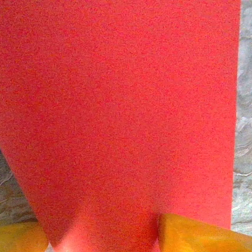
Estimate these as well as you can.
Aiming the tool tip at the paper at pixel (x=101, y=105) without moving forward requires 2 millimetres to the right and 50 millimetres up.
